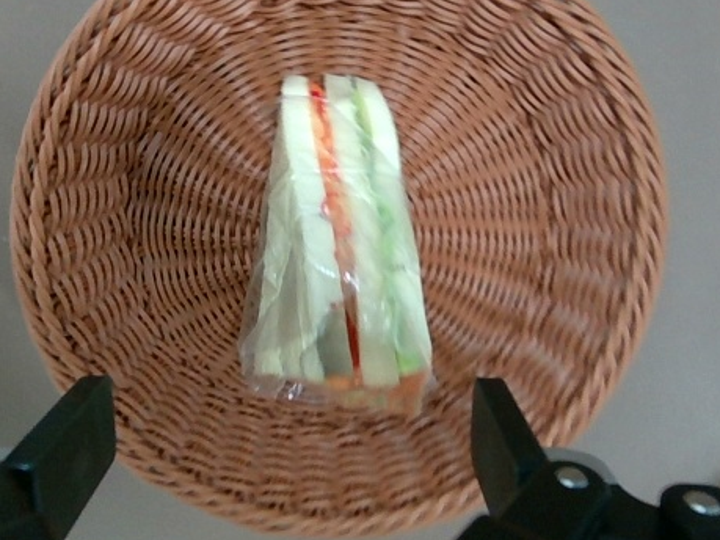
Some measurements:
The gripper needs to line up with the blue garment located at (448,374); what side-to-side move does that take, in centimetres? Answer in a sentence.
I don't see the blue garment anywhere in the frame.
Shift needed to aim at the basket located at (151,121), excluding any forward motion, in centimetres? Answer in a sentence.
Along its own axes, the gripper should go toward the basket located at (151,121) by 8.3 cm left and 6.3 cm up.
